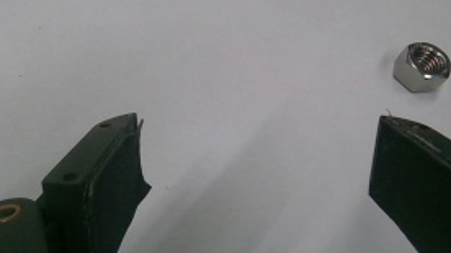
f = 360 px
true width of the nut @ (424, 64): 2.2 cm
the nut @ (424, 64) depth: 16.1 cm
